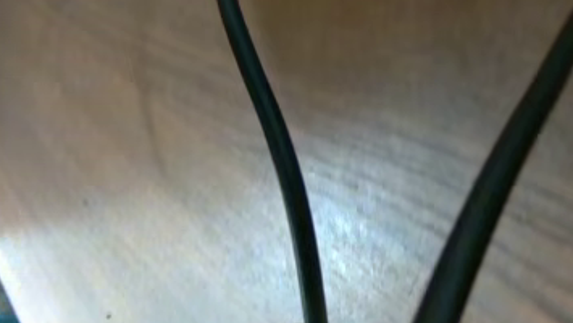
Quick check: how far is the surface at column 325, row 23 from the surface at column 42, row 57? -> Straight line: 33.3 centimetres.
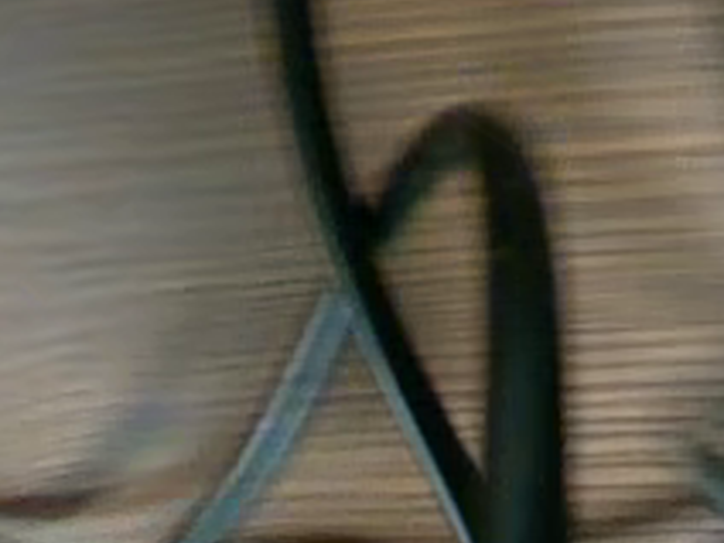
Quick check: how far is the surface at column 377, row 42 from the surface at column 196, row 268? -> Straight line: 2.9 centimetres.
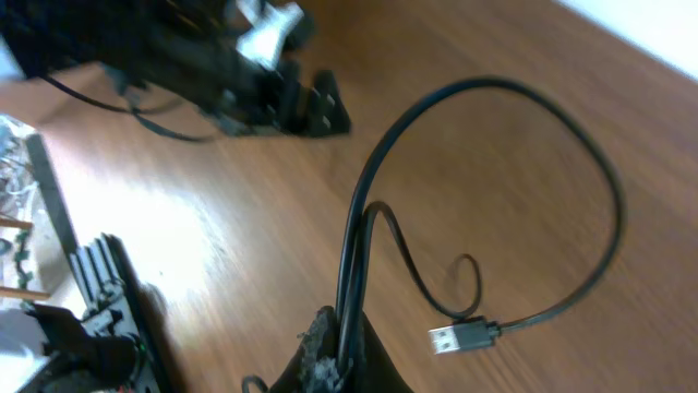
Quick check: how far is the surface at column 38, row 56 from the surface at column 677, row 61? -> Straight line: 62.9 centimetres.
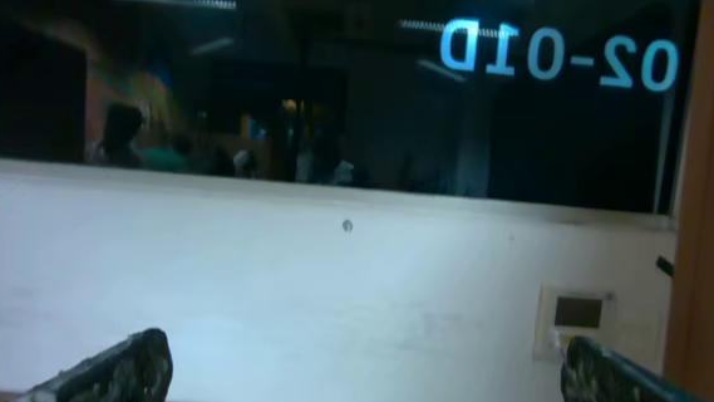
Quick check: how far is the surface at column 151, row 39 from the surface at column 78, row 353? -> Straight line: 53.9 centimetres.
